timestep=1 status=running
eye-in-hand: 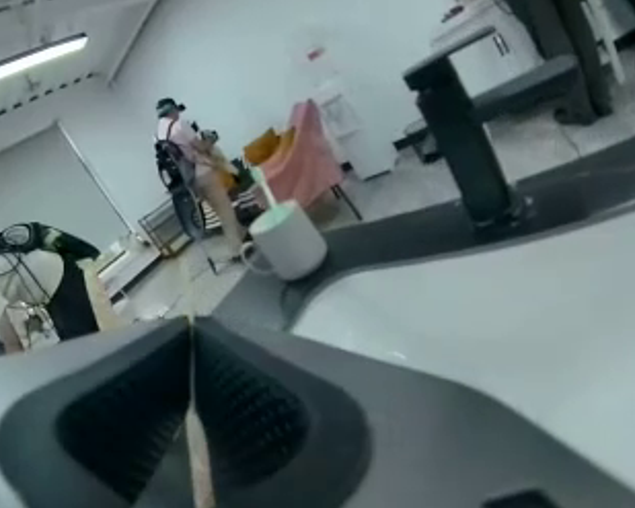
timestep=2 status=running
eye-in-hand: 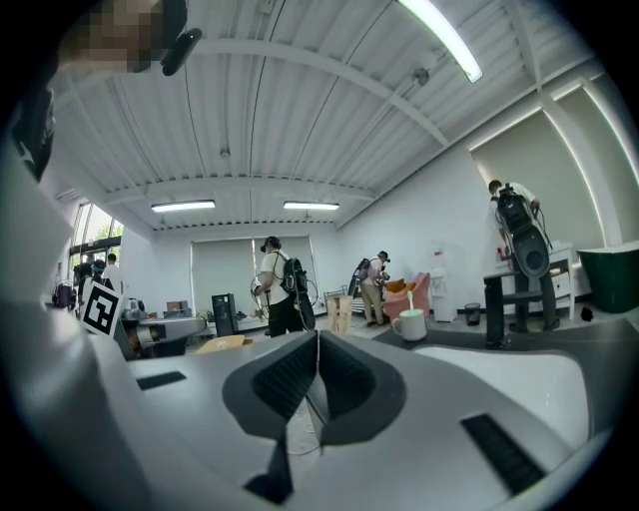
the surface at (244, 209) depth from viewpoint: 3.16 m.
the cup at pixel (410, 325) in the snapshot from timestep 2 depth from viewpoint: 0.43 m.
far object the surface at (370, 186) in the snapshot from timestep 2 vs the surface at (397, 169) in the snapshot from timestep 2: The surface at (370, 186) in the snapshot from timestep 2.
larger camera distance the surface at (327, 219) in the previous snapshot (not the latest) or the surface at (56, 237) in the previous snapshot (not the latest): The surface at (327, 219) in the previous snapshot (not the latest).
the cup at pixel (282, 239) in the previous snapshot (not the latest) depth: 0.43 m.
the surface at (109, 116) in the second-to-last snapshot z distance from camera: 3.40 m.
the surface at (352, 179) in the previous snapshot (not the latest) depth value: 2.84 m.
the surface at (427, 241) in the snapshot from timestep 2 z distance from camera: 2.47 m.
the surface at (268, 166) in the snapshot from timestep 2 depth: 2.09 m.
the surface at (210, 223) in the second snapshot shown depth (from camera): 3.36 m.
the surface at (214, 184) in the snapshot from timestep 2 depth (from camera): 1.98 m.
